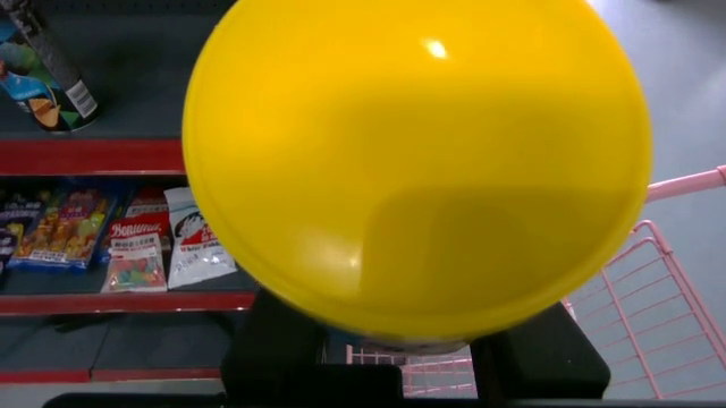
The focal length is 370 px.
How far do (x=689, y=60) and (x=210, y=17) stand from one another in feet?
8.612

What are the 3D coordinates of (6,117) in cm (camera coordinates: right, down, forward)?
(-41.0, -10.5, 42.0)

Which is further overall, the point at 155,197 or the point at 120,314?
the point at 120,314

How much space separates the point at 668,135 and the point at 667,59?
2.260 ft

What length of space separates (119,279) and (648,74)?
255.3 centimetres

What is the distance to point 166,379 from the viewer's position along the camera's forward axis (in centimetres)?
102.8

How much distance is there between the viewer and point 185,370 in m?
1.019

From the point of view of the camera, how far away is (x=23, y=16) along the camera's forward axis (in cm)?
33.3

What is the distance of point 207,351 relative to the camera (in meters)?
1.040

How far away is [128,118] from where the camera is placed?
0.416 metres

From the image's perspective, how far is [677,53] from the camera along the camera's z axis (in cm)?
213.6

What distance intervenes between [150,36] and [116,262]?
0.455 meters

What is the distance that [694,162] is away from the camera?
1628mm

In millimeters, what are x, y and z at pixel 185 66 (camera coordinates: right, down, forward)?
(-235, -186, 481)

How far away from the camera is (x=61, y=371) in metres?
1.027

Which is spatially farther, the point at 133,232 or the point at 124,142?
the point at 133,232

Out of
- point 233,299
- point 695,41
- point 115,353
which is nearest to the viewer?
point 233,299

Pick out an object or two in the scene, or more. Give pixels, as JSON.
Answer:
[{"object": "yellow-lidded tube", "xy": [420, 159]}]
